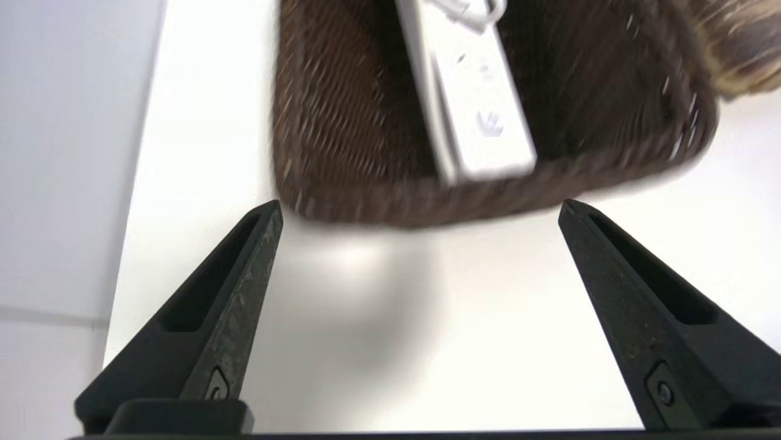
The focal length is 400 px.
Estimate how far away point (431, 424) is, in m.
0.25
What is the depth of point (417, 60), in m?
0.25
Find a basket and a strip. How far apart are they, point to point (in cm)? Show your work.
Basket: at (341, 123), depth: about 25.9 cm
Strip: at (473, 104), depth: about 23.5 cm
Difference across the image: about 8.1 cm
Depth difference = 25.9 - 23.5 = 2.4 cm
Straight-line distance = sqrt(difference across the image^2 + depth difference^2) = sqrt(8.1^2 + 2.4^2) = 8.4 cm
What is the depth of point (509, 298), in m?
0.26
